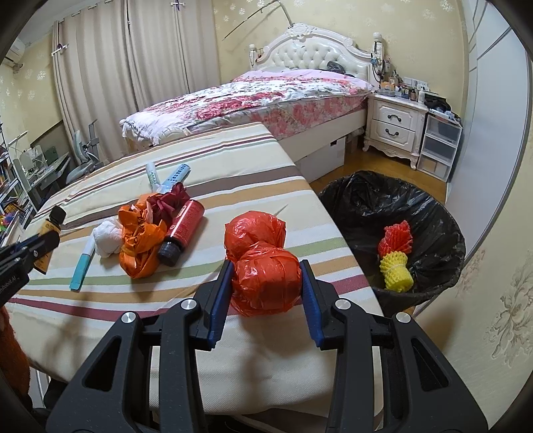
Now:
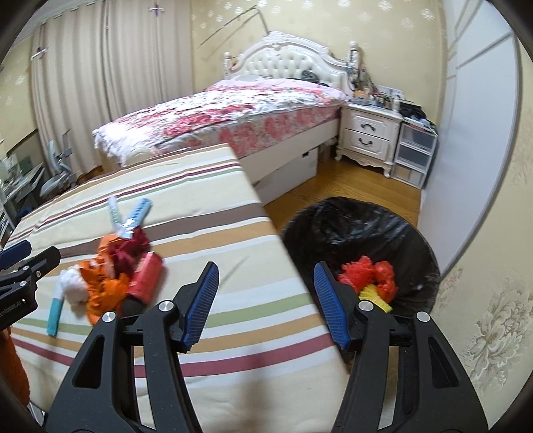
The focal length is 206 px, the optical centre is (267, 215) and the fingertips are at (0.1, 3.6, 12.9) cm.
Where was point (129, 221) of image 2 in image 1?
[168, 182]
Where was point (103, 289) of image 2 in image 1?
[142, 230]
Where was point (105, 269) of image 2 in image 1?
[145, 214]
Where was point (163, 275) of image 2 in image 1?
[203, 223]
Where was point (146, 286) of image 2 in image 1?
[185, 230]
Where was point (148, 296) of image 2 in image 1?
[186, 241]
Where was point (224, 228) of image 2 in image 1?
[263, 184]
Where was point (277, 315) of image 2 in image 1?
[316, 254]
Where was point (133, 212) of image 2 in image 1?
[172, 175]
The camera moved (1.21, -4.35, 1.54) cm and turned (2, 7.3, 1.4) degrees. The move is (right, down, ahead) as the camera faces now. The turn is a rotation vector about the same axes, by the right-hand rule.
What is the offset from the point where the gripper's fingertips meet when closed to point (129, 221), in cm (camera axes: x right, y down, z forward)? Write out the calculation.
Same point in image 1: (168, 182)
Lens distortion: too large to triangulate
Depth ~ 22.8 cm
Right of the camera ~ -18.2 cm
Down from the camera ~ 0.8 cm
Offset = (right, down, depth) - fingertips = (-18.2, 0.8, 22.8) - (0.1, 3.6, 12.9) = (-18.3, -2.8, 9.9) cm
Would closing now pinch that exact spot? no
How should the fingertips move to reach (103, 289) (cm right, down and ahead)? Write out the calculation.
Same point in image 1: (142, 230)
Lens distortion: too large to triangulate
Depth ~ 12.8 cm
Right of the camera ~ -14.2 cm
Down from the camera ~ 6.5 cm
Offset = (right, down, depth) - fingertips = (-14.2, 6.5, 12.8) - (0.1, 3.6, 12.9) = (-14.3, 2.9, -0.1) cm
Would closing now pinch that exact spot? no
